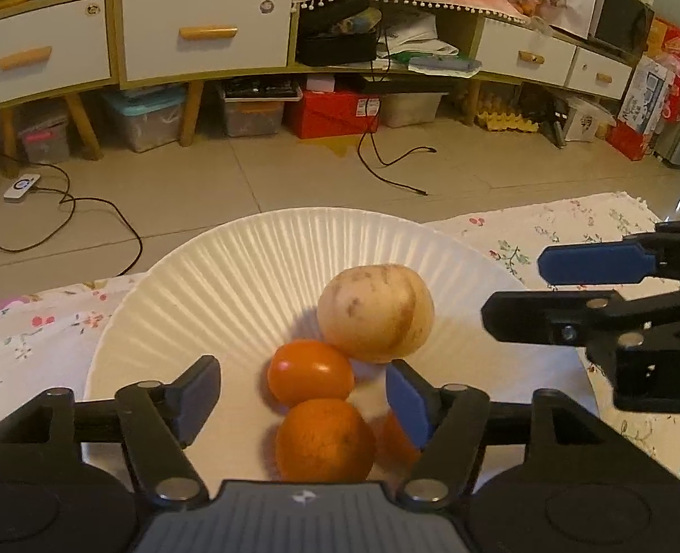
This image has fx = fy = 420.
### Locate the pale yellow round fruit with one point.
(376, 313)

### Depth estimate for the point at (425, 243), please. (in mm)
226 millimetres

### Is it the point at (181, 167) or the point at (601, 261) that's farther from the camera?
The point at (181, 167)

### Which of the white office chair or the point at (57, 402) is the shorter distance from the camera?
Not in frame

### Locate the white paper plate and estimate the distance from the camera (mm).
(226, 272), 192 millimetres

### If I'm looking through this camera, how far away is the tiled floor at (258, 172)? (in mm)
903 millimetres

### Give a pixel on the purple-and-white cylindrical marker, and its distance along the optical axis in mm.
Purple-and-white cylindrical marker not found

